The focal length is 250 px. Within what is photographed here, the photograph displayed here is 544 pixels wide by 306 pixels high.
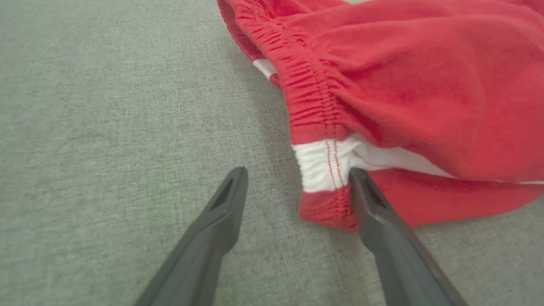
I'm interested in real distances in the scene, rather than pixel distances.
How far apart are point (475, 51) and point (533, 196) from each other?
92 mm

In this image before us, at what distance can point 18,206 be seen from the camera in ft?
0.336

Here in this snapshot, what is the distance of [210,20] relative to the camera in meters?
0.215

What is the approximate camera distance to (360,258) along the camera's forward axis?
0.102 metres

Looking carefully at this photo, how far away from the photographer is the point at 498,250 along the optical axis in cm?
11.1

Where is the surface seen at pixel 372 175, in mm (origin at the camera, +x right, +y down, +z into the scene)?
(44, 10, 106)

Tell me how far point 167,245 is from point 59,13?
0.223 m

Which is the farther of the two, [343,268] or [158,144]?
[158,144]

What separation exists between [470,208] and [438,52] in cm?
7.6

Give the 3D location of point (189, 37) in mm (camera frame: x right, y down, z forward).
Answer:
(-59, -84, 190)

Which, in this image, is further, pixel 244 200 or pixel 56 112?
pixel 56 112

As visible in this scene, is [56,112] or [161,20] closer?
[56,112]

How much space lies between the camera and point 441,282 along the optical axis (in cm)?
5.6

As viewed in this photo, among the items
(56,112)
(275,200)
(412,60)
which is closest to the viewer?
(412,60)

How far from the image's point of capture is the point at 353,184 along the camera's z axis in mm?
95

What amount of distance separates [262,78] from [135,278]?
0.128 m

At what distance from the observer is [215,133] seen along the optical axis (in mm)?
133

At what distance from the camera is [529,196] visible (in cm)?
12.1

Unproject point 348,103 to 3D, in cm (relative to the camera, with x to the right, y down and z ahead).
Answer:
(2.8, -1.8, 9.1)

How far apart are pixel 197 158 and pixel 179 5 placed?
17.8 cm

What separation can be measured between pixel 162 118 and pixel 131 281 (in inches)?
3.14

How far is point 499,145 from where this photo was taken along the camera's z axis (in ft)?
0.323

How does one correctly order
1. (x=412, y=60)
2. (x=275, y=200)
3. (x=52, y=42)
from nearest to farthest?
(x=412, y=60), (x=275, y=200), (x=52, y=42)
